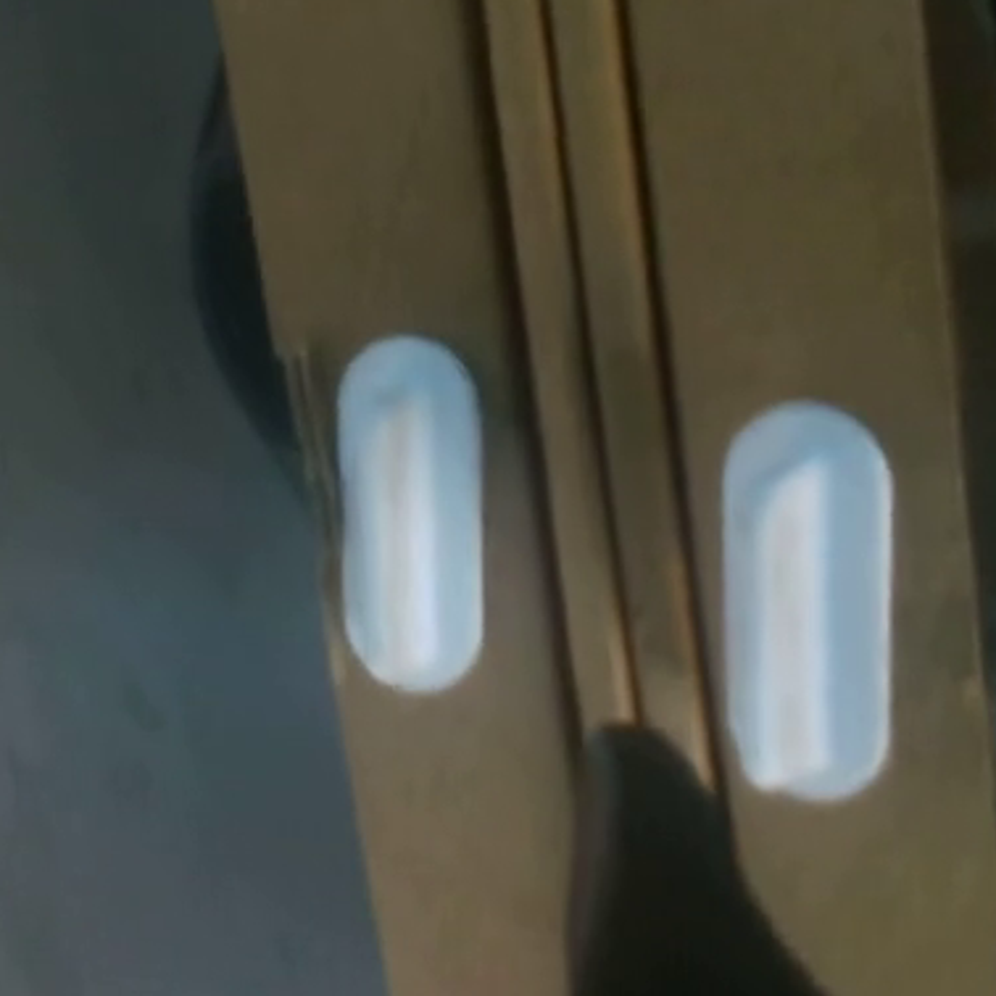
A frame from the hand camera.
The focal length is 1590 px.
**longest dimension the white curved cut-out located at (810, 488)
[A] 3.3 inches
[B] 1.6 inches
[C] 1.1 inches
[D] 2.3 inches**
[B] 1.6 inches

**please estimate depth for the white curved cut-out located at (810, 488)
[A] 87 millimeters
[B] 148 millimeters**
[B] 148 millimeters

